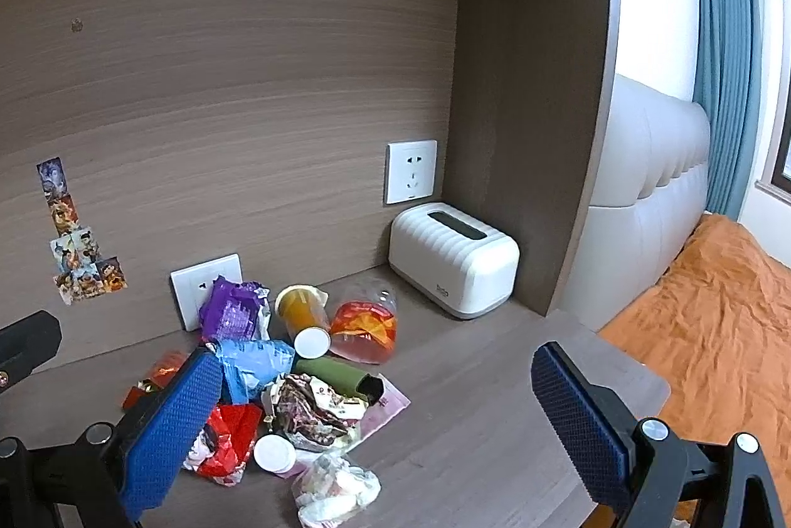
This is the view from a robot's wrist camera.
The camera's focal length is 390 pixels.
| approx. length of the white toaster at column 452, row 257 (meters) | 0.187 |
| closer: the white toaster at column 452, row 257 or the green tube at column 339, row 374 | green tube |
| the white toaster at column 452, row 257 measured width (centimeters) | 12.4 |
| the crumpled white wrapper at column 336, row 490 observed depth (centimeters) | 23.9 |
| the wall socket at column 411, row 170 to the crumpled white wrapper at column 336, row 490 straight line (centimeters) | 41.5 |
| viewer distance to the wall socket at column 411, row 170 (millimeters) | 532 |
